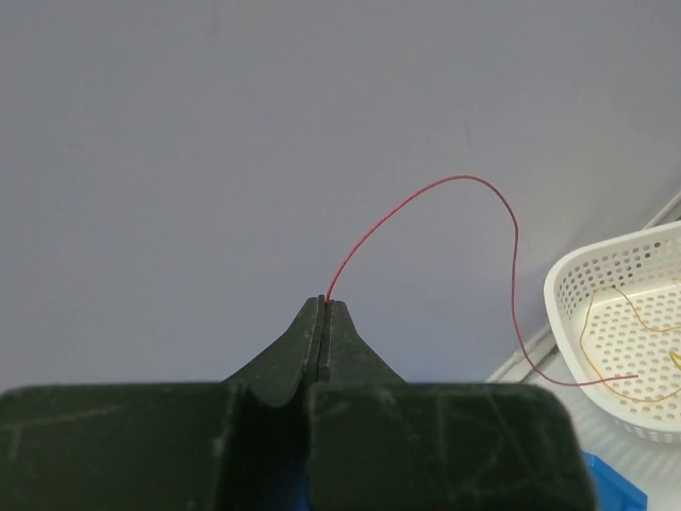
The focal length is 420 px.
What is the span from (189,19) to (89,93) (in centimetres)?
7.0

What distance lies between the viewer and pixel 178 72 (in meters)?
0.24

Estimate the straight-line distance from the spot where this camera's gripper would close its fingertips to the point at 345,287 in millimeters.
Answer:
224

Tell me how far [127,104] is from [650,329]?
58.3 centimetres

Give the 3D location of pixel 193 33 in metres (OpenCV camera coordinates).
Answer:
(-0.088, -0.134, 0.242)

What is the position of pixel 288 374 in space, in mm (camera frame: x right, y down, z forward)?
(-11, 22, 81)

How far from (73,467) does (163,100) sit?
10.21 inches

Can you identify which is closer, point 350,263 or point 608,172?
point 350,263

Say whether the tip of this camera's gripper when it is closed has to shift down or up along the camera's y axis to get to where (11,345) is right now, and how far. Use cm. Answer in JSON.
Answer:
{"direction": "down", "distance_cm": 3.6}

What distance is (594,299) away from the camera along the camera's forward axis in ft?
1.79

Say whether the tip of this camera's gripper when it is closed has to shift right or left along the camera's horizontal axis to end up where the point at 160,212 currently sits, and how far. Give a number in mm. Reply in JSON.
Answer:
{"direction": "left", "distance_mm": 114}

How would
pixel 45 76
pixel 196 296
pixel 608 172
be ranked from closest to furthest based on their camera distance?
1. pixel 45 76
2. pixel 196 296
3. pixel 608 172

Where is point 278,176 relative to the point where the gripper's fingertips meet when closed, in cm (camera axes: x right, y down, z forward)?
(-4.2, -7.8, 15.3)

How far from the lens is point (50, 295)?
0.836 ft

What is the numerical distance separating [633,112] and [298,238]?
45.3 cm

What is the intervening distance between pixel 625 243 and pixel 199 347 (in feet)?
1.64

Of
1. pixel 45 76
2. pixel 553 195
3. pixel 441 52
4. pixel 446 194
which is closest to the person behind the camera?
pixel 45 76

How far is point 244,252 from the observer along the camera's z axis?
31.0 centimetres

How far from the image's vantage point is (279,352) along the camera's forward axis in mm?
94

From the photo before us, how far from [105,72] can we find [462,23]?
26.5 centimetres

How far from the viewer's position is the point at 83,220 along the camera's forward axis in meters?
0.25

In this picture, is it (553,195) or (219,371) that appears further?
(553,195)

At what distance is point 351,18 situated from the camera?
0.937ft

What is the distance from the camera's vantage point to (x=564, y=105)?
431 millimetres

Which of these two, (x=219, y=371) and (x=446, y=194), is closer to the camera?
(x=219, y=371)

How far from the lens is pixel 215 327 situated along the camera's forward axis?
1.055 feet

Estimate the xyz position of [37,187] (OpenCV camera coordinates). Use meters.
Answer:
(-0.172, -0.041, 0.231)
